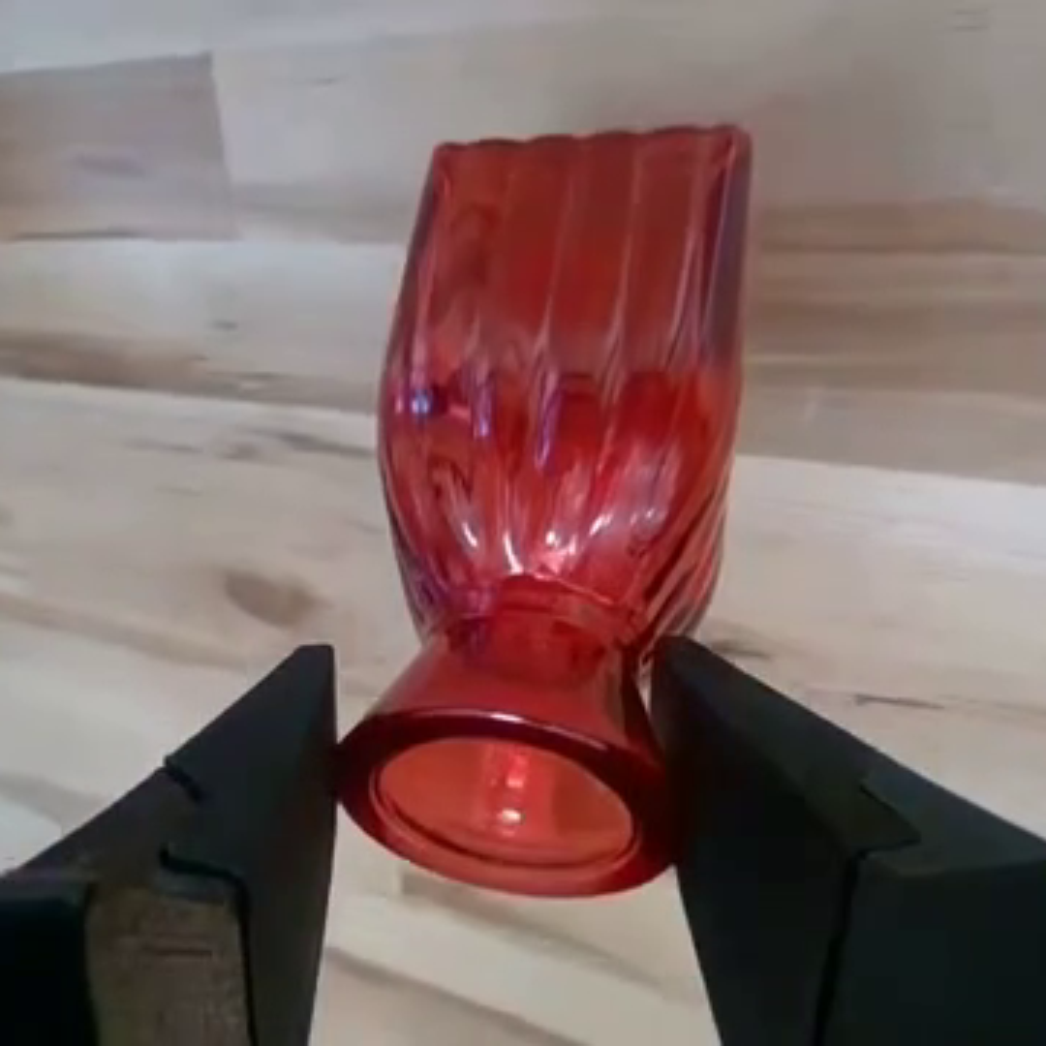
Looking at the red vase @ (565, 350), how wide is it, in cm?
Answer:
4.2 centimeters
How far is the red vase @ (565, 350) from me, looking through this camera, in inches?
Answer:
4.5 inches
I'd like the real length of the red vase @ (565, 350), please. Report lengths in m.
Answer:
0.093 meters
